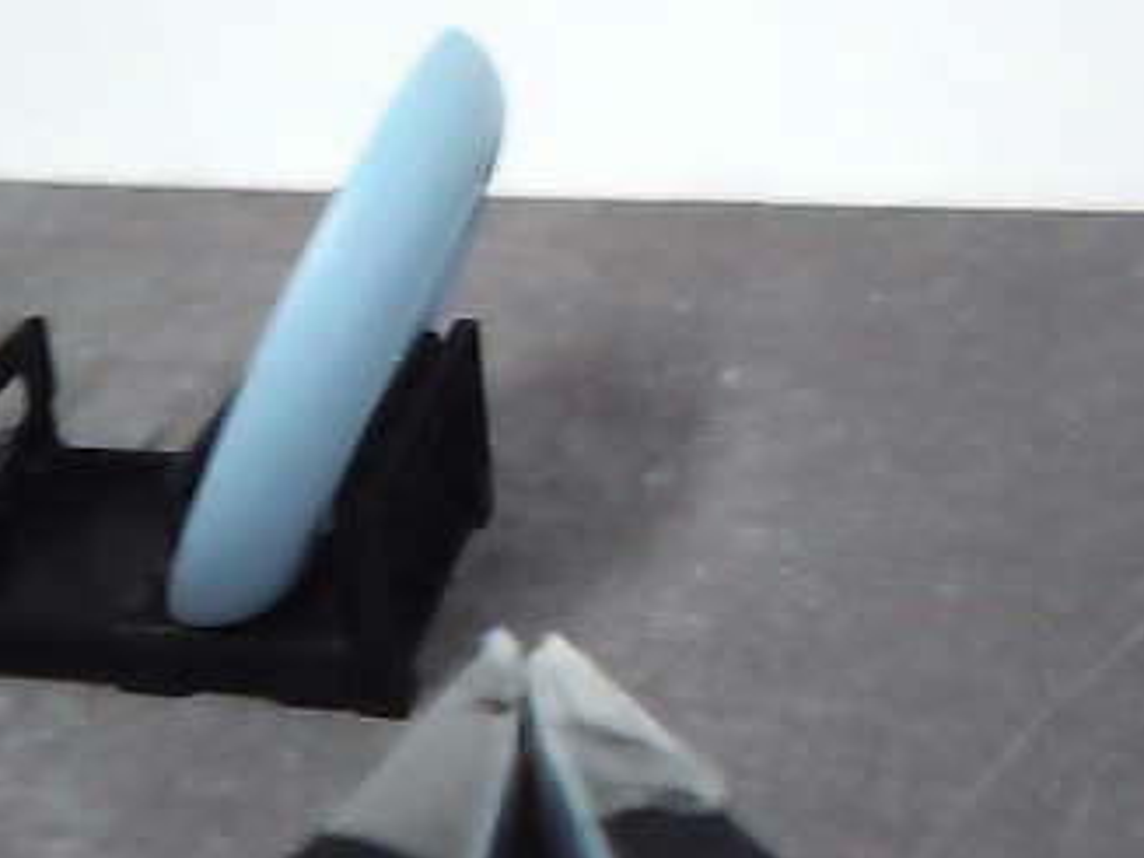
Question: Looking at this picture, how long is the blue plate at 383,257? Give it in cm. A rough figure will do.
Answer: 18 cm

